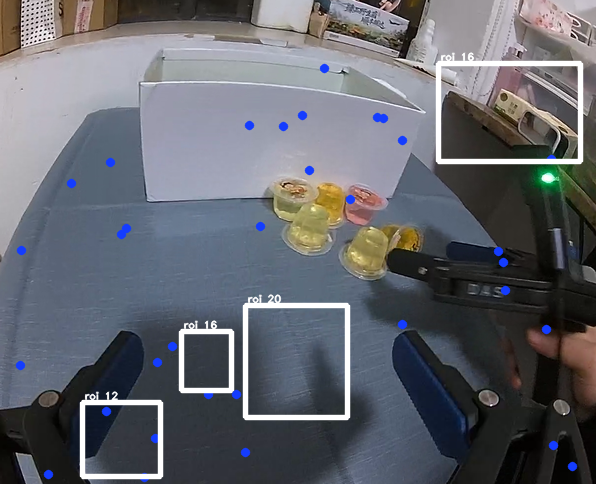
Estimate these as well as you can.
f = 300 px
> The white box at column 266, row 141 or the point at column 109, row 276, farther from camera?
white box at column 266, row 141
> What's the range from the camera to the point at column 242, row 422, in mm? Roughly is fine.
152
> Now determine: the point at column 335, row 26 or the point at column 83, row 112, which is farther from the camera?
point at column 335, row 26
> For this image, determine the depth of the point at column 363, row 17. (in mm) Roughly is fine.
744
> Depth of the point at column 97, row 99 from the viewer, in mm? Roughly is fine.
426
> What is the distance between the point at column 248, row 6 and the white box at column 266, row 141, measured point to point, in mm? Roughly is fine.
937
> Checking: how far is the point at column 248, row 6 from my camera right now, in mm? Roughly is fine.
825
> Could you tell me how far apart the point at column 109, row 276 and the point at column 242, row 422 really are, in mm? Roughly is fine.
146
